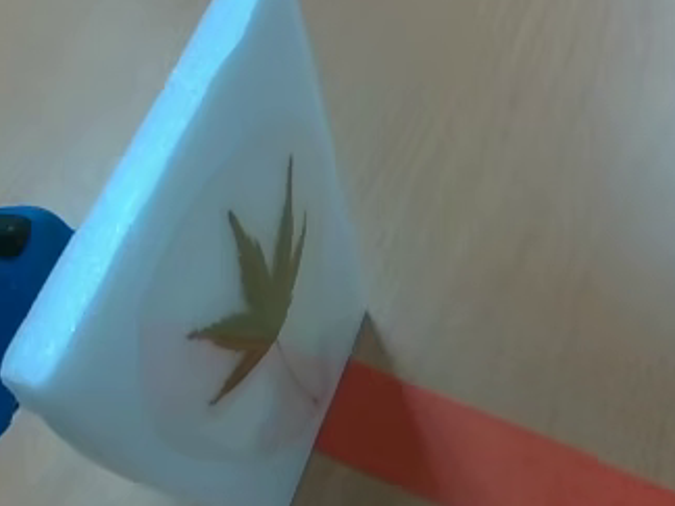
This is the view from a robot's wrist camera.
[request] What distance is the white square plaque located at (217, 255) from the camera at?
[reply] 9.9 centimetres
[request] Estimate the camera's range to the surface at (601, 190).
[reply] 18.6 centimetres
[request] How far into the scene is the surface at (507, 225), counting from the camera?
[reply] 18.4 centimetres
[request] Say whether the surface at (536, 132) is located less than 9 centimetres from the camera that shot this.
[reply] no
[request] So which is further, the surface at (444, 13) or the surface at (669, 382)?
[reply] the surface at (444, 13)
[request] Give the depth of the surface at (51, 490) relative to the camera.
[reply] 16.4 centimetres
[request] Estimate how far from the lens the surface at (226, 388) is.
[reply] 11.1 centimetres
[request] Between the white square plaque located at (217, 255) and the surface at (601, 190), what's the distance?
[reply] 11.6 centimetres
